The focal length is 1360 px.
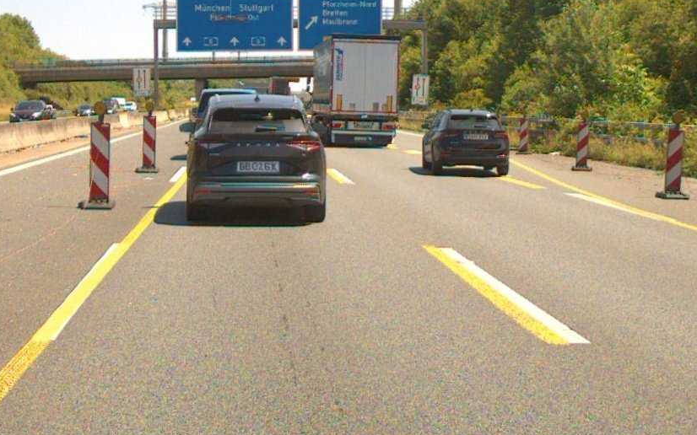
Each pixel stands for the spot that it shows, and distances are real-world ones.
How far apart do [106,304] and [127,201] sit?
33.3 ft

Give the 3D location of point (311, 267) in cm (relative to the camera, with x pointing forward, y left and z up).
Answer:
(1294, 34, -45)

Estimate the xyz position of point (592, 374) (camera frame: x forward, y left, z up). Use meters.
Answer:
(7.97, -1.40, -0.85)

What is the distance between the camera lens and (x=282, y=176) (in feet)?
54.6

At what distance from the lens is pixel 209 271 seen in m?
12.3

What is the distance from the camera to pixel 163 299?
35.1ft

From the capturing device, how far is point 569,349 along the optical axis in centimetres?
868

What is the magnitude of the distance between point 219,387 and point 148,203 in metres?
13.5

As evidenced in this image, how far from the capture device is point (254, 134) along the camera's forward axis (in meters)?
16.6

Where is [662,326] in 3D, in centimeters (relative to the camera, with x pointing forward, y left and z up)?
(974, -221, -73)

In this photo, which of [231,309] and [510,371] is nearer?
[510,371]

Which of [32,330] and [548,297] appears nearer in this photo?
[32,330]

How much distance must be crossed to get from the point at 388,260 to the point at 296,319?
392cm

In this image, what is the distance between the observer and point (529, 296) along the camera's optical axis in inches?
444

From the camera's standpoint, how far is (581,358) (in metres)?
8.61

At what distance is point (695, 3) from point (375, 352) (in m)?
44.9

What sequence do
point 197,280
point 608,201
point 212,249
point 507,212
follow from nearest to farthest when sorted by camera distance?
1. point 197,280
2. point 212,249
3. point 507,212
4. point 608,201

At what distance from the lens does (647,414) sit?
22.9 ft

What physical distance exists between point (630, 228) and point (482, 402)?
11.4m

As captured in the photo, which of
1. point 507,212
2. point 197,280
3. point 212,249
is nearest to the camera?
point 197,280

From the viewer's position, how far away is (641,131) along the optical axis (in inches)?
1615

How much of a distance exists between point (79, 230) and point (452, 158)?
1528 cm
